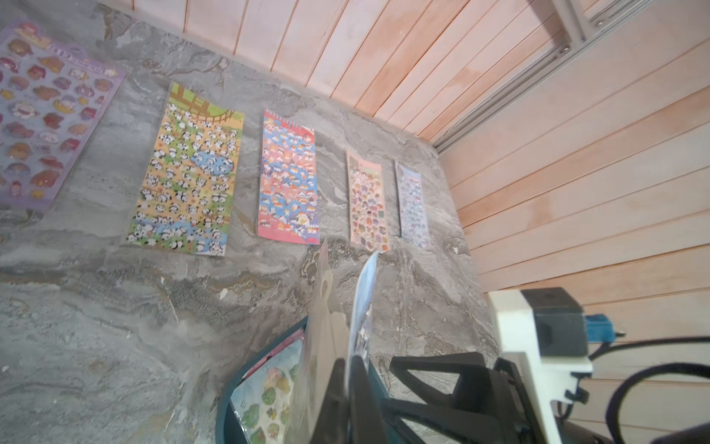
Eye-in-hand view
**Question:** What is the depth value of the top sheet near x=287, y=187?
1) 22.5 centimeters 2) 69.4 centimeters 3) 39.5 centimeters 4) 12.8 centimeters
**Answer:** 3

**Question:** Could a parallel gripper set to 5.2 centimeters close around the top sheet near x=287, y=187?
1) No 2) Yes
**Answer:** 1

